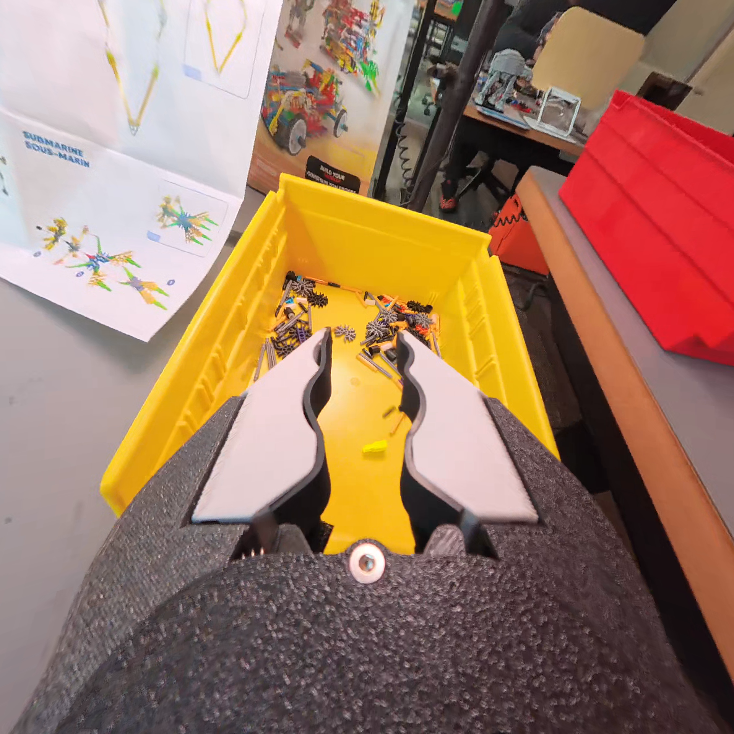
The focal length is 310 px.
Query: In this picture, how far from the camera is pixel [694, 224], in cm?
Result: That's 23.3 cm.
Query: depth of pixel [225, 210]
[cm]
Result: About 26.5 cm.
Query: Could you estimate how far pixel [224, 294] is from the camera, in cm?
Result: Estimated at 19.6 cm.
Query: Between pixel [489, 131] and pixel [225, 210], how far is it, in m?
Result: I'd say 1.711 m.
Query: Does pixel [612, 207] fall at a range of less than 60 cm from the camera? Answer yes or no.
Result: yes
